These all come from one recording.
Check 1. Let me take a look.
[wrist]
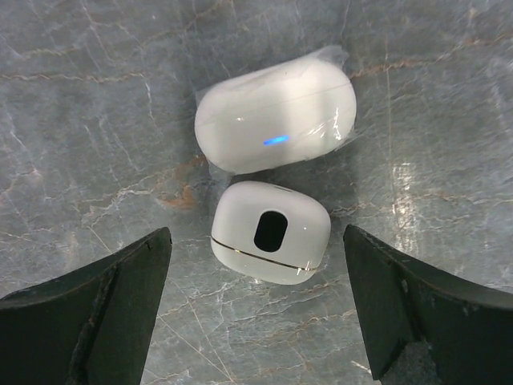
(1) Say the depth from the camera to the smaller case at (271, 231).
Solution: 13.6 cm
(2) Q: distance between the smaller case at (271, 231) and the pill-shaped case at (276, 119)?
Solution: 4.7 cm
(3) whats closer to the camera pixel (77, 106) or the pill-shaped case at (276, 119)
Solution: The pill-shaped case at (276, 119)
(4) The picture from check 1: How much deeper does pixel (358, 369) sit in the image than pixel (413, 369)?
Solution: 9.8 cm
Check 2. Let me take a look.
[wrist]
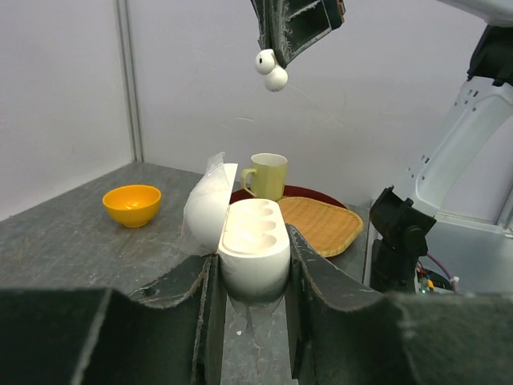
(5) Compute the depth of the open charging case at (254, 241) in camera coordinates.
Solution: 10.6 cm
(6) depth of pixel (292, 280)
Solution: 9.9 cm
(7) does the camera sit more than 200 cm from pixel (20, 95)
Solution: No
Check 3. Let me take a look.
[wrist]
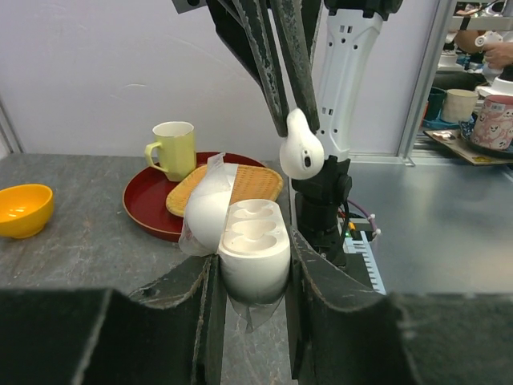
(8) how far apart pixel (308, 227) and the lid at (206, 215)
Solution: 43.8 cm
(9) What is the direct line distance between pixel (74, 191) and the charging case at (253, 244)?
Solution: 67.0 cm
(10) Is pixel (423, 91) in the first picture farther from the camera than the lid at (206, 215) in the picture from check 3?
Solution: Yes
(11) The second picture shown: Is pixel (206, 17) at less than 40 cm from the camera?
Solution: No
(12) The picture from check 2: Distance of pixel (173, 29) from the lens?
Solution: 81.6 cm
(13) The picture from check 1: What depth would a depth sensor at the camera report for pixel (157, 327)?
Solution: 18.9 cm
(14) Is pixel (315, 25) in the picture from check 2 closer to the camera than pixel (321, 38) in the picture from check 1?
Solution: No
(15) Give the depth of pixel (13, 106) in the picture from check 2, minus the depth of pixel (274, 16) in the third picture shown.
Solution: 54.1 cm
